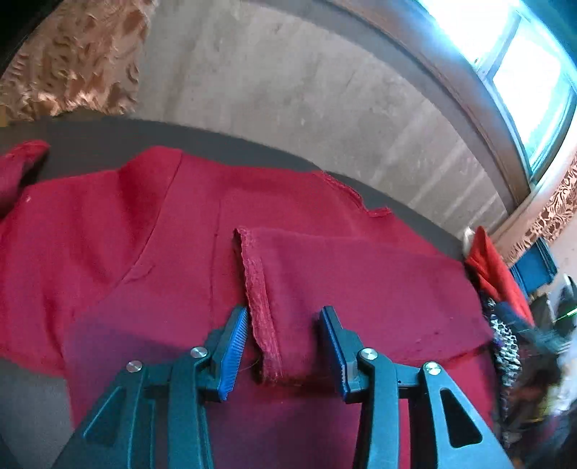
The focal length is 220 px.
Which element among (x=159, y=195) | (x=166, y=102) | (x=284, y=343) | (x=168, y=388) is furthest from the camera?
(x=166, y=102)

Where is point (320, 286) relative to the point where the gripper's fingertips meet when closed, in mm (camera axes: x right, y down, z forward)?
(26, -11, 20)

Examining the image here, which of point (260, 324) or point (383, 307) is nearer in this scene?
point (260, 324)

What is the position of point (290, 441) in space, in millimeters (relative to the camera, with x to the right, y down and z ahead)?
(4, 99, 85)

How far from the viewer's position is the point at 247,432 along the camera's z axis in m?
0.08

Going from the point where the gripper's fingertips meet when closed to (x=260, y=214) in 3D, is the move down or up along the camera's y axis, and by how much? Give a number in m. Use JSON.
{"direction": "up", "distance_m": 0.066}

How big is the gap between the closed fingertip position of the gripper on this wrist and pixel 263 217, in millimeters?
83

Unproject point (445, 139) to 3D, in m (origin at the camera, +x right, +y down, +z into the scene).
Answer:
(0.440, -0.306, 0.427)

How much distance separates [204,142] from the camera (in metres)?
0.25

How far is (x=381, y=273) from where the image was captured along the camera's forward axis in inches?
7.29

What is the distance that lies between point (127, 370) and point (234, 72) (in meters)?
0.49

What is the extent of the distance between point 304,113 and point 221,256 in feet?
1.34

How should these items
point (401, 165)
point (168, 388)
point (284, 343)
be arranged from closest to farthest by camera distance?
point (168, 388)
point (284, 343)
point (401, 165)

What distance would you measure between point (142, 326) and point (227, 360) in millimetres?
57

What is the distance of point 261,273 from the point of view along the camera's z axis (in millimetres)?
140

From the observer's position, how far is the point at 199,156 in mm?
228

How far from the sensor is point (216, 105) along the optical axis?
388 millimetres

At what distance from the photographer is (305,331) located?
0.406 ft

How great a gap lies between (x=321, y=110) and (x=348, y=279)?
0.40 meters

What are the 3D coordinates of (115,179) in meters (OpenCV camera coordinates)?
(-0.148, -0.064, 0.148)

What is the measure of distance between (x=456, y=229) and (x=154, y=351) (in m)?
0.97

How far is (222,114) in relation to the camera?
405mm

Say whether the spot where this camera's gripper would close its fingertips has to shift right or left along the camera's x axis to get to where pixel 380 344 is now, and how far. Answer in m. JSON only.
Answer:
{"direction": "right", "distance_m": 0.071}

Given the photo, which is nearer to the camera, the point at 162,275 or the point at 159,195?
the point at 162,275

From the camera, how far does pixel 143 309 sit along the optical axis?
4.09 inches

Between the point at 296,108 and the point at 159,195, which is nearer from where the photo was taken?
the point at 159,195

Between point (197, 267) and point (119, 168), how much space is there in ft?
0.49
